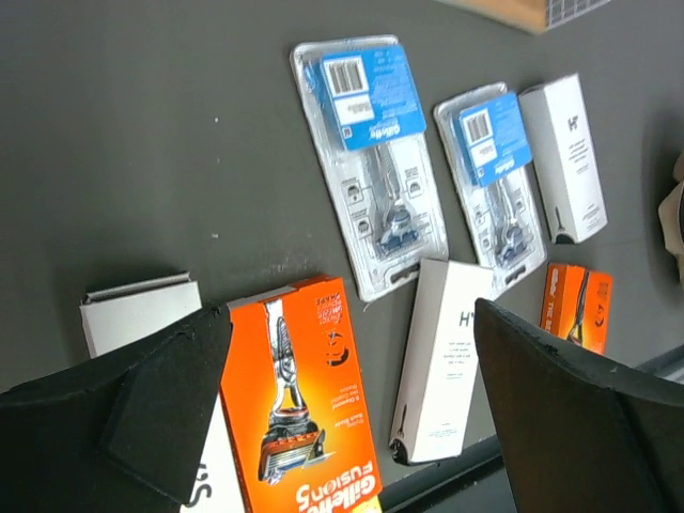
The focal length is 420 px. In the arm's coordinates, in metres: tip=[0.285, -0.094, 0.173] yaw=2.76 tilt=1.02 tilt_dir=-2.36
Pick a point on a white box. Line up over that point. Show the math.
White box: pixel (554, 111)
Spot straight below the gripper: (229, 291)
Gap right in the picture ≈ 0.308 m
Gap up in the picture ≈ 0.170 m
Picture right, in the arm's axes = (cos(yaw), sin(yaw)) = (cos(2.76), sin(2.76)) = (-0.928, 0.372)
Picture up, in the arm's axes = (-sin(yaw), cos(yaw)) = (-0.372, -0.928)
Move = gap right × picture right + gap up × picture up = 0.308 × (-0.928, 0.372) + 0.170 × (-0.372, -0.928) = (-0.349, -0.043) m
Goal = tip + move = (0.285, -0.094) + (-0.349, -0.043) = (-0.064, -0.137) m
Length of the move = √((-0.349)² + (-0.043)²) = 0.352 m
Lined up already (within 0.02 m)? 0.352 ≥ 0.02, so no
